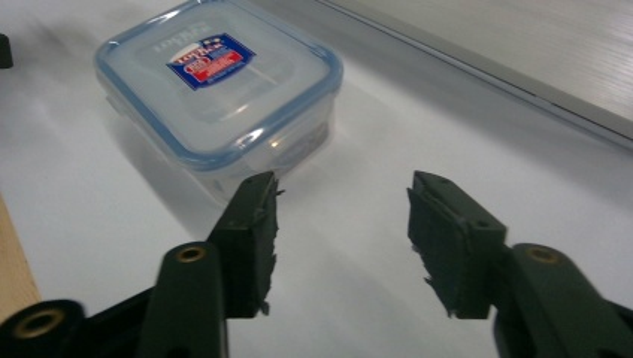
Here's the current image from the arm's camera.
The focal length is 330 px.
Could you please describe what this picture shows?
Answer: A clear plastic container with a blue-rimmed lid sits on a white surface, with a black two-fingered gripper in the foreground and a grey panel at the upper right.
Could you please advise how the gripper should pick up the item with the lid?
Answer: Open wide and grip opposite sides gently.
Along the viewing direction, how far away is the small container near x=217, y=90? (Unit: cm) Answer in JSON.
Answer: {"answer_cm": 14.9}
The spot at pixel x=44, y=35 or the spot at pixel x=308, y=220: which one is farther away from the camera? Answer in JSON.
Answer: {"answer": "spot at pixel x=44, y=35"}
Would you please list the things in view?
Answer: Lidded plastic container, black gripper fingers, white surface, grey panel.
